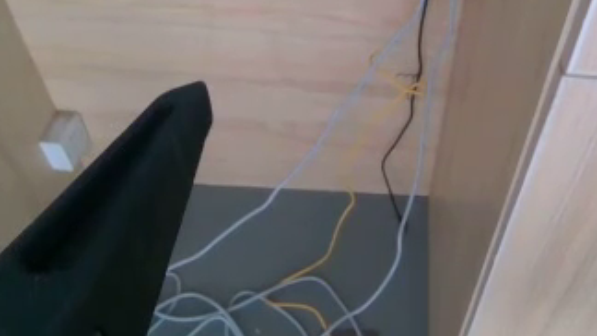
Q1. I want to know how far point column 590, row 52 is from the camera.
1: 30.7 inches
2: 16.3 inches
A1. 2

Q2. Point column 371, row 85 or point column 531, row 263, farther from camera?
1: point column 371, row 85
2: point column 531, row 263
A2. 1

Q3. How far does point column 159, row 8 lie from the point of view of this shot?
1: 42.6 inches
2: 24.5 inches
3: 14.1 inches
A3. 1

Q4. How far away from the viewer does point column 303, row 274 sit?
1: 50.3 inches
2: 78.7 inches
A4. 1

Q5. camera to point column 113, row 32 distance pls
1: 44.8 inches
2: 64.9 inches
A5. 1

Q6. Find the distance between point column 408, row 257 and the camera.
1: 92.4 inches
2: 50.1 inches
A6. 2

